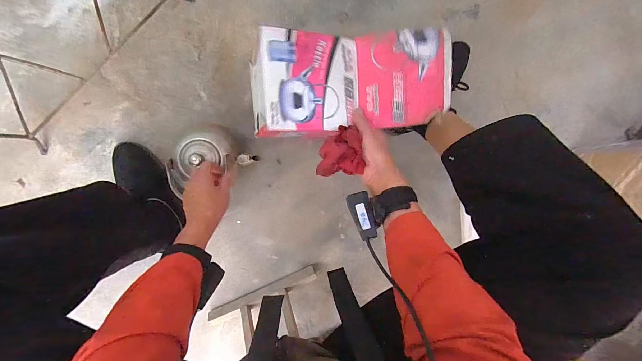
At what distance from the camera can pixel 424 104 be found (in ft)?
1.484

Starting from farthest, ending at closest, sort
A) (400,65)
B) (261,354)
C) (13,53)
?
(13,53) → (400,65) → (261,354)

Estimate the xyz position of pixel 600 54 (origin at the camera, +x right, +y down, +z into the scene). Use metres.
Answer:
(0.760, -0.343, 0.755)

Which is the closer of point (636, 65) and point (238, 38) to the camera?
point (238, 38)

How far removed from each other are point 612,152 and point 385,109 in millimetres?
602

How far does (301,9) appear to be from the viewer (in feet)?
2.127

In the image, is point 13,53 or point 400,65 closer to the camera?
point 400,65

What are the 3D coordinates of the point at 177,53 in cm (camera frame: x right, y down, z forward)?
(-31.8, -28.1, 61.7)

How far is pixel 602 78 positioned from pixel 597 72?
33 mm

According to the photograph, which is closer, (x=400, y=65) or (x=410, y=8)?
(x=400, y=65)

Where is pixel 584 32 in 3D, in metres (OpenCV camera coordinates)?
(0.721, -0.403, 0.760)

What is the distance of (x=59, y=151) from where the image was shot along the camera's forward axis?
61.1cm

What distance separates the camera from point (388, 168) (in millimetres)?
413

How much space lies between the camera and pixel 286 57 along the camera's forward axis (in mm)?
428

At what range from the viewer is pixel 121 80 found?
1.976 ft

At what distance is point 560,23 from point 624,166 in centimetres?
41.9

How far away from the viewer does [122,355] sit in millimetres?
256

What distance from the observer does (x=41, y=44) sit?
0.583 metres

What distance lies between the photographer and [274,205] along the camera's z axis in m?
0.683

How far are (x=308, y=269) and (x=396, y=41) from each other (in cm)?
53.1

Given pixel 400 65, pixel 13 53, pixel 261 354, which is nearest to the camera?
pixel 261 354

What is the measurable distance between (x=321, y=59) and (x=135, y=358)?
443 mm

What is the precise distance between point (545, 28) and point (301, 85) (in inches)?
28.06
